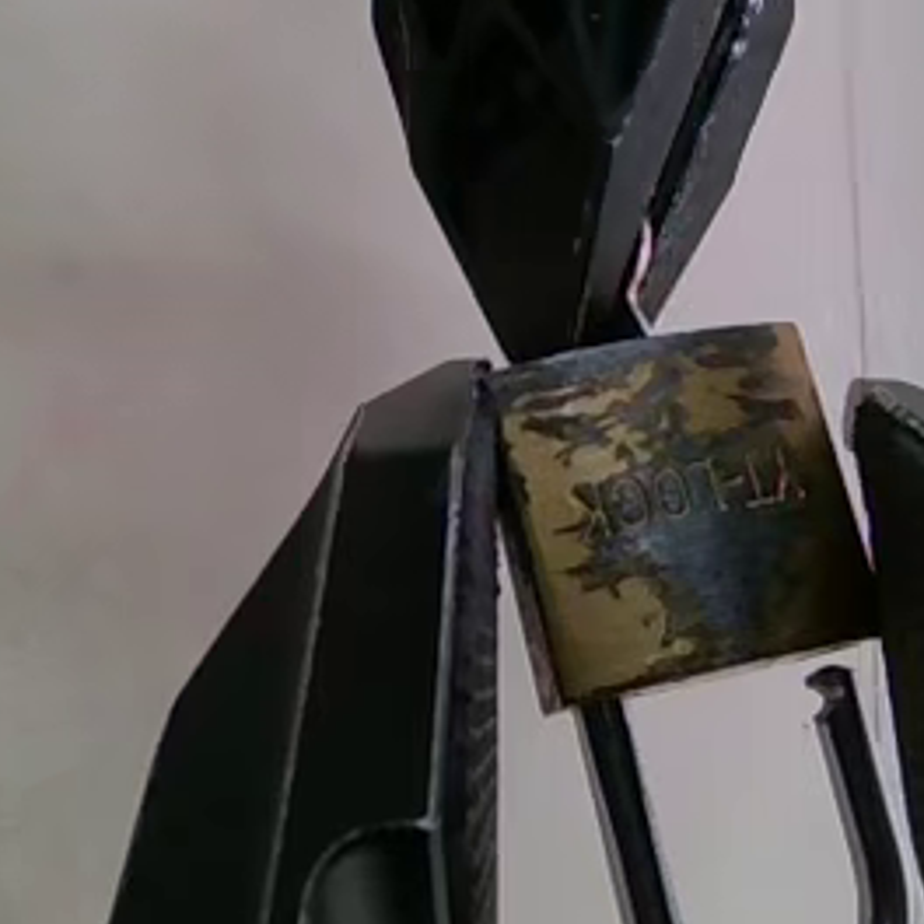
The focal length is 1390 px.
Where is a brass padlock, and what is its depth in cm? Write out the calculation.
Position in the image: (684, 533)
Edges: (638, 340), (714, 671)
Apparent span = sqrt((714 - 638)**2 + (671 - 340)**2) = 340 px
True span ~ 2.3 cm
Depth = focal length * true span / apparent span = 1390 * 2.3 / 340 = 9.4 cm
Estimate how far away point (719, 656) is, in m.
0.093
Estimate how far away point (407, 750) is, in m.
0.062
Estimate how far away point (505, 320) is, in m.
0.113
